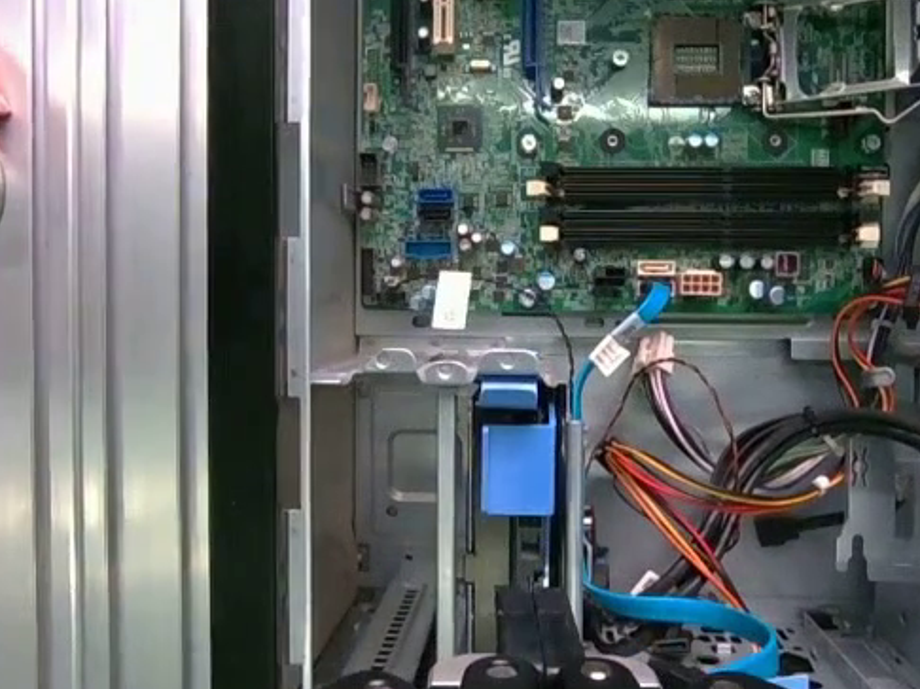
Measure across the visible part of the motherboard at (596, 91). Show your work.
Real size: about 23.6 cm
Edges: (362, 91), (884, 91)
Apparent size = 884 - 362 = 522 px
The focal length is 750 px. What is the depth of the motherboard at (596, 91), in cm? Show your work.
Depth = focal length * real size / apparent size = 750 * 23.6 / 522 = 33.9 cm
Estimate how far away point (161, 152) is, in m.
0.384
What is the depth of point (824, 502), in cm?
35.9
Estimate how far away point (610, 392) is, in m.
0.363
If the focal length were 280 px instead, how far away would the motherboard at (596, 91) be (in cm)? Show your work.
Depth = focal length * real size / apparent size = 280 * 23.6 / 522 = 12.7 cm
